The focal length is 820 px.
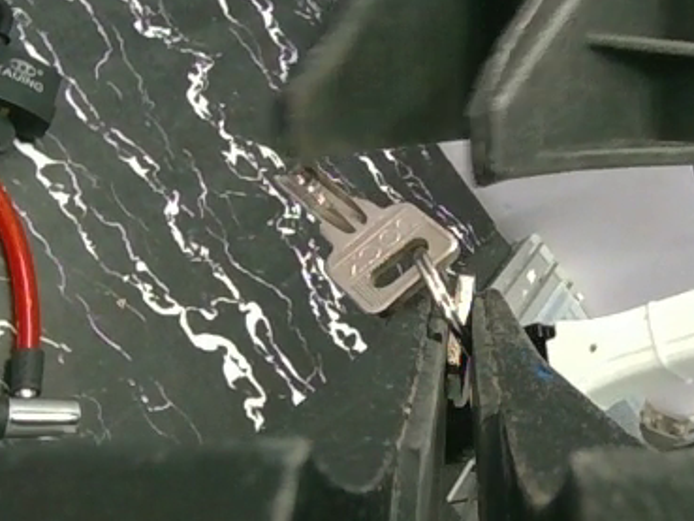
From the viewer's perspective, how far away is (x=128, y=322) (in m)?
0.57

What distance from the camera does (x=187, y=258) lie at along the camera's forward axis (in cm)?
62.1

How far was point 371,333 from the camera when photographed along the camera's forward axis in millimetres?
706

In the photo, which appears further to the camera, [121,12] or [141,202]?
[121,12]

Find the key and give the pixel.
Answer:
(377, 247)

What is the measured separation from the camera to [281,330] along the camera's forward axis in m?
0.65

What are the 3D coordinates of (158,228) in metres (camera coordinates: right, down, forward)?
(-0.133, -0.024, 0.615)

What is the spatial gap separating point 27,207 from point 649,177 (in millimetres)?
574

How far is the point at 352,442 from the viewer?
0.08 m

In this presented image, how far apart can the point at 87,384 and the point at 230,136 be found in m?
0.25

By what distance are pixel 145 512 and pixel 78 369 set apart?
0.53 meters

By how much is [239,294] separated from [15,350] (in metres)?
0.17

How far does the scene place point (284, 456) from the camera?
37 millimetres

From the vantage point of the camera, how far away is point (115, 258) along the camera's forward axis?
0.58 metres

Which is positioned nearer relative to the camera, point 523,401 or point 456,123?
point 523,401

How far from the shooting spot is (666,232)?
32.46 inches

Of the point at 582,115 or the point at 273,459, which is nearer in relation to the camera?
the point at 273,459

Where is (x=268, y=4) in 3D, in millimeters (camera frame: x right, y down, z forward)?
(-74, -247, 788)
